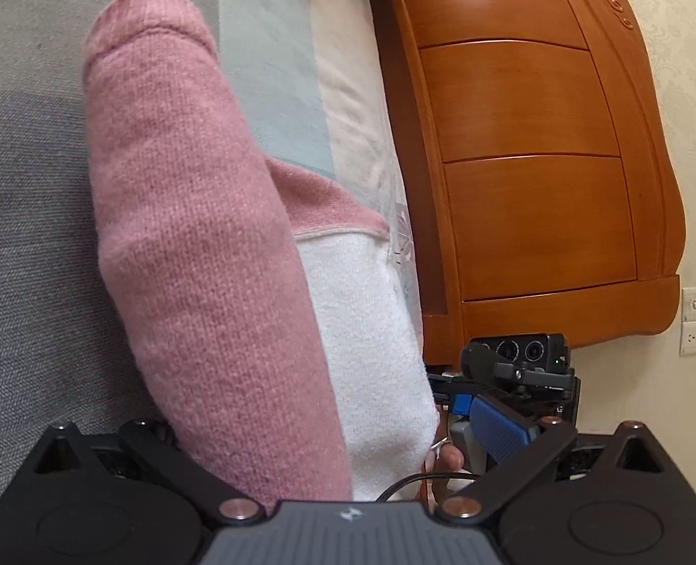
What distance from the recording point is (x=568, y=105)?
561 mm

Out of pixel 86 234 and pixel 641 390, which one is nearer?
pixel 86 234

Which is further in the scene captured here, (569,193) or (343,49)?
(569,193)

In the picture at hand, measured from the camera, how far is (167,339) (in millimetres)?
86

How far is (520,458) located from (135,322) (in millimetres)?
100

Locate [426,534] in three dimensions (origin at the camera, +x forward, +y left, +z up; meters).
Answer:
(0.053, -0.013, -0.042)

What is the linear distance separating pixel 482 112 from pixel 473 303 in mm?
336

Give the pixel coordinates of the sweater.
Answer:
(212, 290)

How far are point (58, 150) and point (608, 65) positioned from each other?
88.5 centimetres

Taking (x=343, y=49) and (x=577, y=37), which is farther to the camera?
(x=577, y=37)

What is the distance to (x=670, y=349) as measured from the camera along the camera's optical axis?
0.657 m

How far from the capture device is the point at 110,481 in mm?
59

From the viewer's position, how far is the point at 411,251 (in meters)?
0.607

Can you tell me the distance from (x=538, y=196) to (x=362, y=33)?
1.322 ft

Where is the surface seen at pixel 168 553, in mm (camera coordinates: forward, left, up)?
(44, 29, -43)

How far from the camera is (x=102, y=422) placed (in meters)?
0.110

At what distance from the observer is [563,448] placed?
0.076 metres

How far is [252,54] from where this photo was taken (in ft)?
0.780
